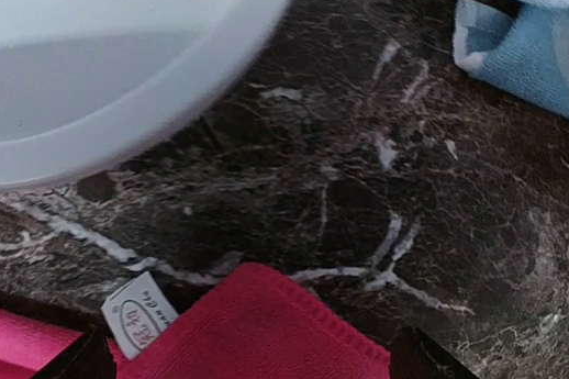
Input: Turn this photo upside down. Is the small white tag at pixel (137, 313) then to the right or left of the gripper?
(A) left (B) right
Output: B
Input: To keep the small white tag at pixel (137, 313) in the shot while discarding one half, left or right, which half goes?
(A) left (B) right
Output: B
